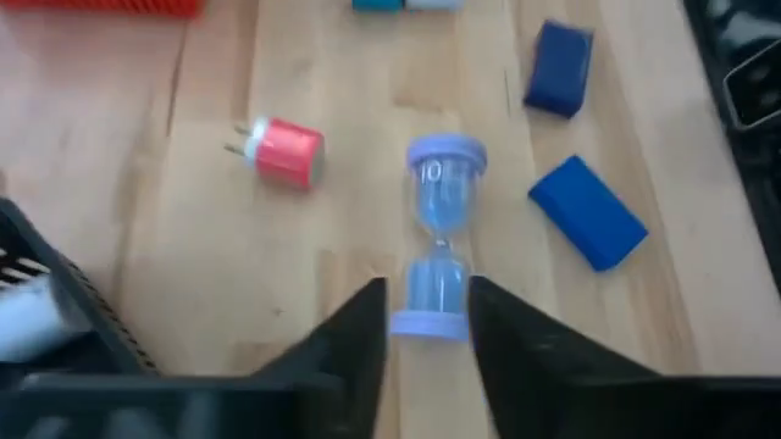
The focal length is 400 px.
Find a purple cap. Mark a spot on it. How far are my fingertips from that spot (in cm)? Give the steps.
Where the fingertips would meet: at (430, 292), depth ≈ 11.0 cm
Purple cap: at (446, 144), depth ≈ 19.7 cm
Forward = object depth − fingertip depth = 19.7 − 11.0 = 8.7 cm
Right of the fingertips ≈ 1.6 cm
Down from the fingertips ≈ -5.8 cm
Distance = √(forward² + right² + down²) = √(8.7² + 1.6² + (-5.8)²) = 10.6 cm
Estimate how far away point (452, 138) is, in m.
0.20
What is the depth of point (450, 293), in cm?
18.2
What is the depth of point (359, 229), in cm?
22.2
